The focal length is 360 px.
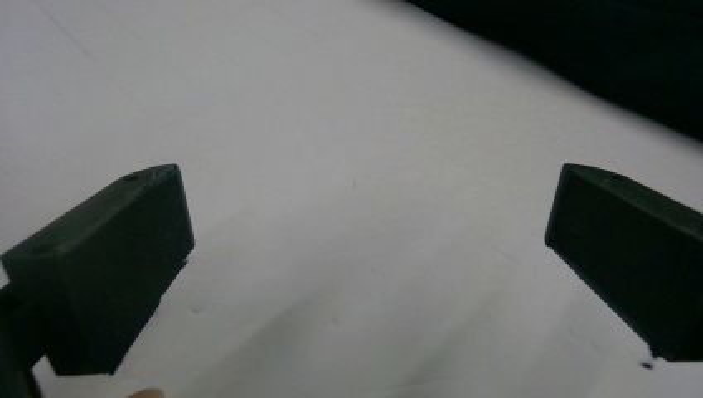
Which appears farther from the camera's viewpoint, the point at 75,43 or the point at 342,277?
the point at 75,43

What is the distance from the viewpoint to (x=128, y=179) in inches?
3.04

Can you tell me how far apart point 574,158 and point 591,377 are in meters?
0.11

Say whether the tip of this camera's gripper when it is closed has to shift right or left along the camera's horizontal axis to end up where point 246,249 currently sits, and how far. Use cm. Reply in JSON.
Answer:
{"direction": "left", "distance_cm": 4.4}

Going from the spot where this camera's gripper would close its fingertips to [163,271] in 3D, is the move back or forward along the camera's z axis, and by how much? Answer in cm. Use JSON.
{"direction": "back", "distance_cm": 3.3}

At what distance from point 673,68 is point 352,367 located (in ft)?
0.80

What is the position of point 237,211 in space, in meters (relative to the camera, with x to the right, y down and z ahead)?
(-0.046, 0.005, 0.145)

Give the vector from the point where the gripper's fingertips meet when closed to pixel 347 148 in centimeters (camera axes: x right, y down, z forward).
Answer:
(-0.7, -2.0, 6.6)

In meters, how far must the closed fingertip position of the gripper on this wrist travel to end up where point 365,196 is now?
0.05

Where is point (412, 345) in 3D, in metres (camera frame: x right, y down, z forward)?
(0.019, 0.047, 0.116)

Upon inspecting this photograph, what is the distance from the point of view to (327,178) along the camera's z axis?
0.16 meters

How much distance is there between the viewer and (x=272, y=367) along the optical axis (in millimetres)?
109

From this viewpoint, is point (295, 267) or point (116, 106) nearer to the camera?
point (295, 267)

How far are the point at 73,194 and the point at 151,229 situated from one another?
0.10 m

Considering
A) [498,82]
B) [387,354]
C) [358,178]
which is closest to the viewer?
[387,354]

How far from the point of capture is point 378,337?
0.384 feet

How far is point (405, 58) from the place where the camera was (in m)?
0.23

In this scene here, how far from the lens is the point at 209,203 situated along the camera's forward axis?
0.15m

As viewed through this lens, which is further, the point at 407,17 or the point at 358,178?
the point at 407,17

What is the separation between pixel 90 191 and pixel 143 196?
0.10m

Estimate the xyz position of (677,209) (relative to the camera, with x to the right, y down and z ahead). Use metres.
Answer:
(0.057, 0.002, 0.063)

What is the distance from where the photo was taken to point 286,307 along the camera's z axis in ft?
0.40

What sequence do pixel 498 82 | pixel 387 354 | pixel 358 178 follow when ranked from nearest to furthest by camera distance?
pixel 387 354 < pixel 358 178 < pixel 498 82

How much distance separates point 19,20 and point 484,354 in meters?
0.33

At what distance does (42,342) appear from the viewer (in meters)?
0.05

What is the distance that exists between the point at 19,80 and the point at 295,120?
14.9cm

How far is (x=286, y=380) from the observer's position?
10.7 cm
